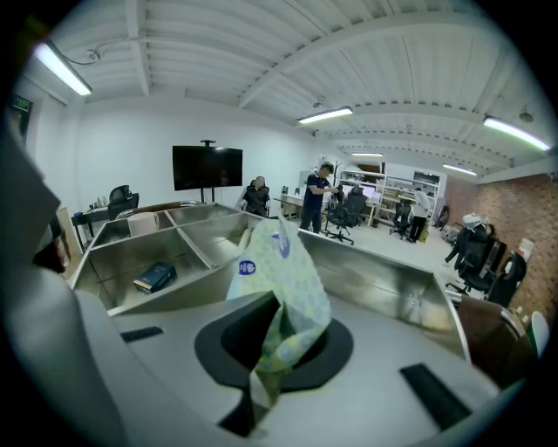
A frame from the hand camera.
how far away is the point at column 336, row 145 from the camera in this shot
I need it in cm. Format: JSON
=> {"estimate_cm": 447.4}
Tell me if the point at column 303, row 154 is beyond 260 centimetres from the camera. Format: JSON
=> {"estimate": true}
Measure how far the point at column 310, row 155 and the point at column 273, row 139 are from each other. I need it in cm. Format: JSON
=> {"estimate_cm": 143.2}
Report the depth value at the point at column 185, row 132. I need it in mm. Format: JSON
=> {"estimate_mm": 1926}
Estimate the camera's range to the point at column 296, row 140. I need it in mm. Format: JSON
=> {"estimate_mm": 3421}
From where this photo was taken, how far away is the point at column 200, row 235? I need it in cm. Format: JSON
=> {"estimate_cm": 35.6}
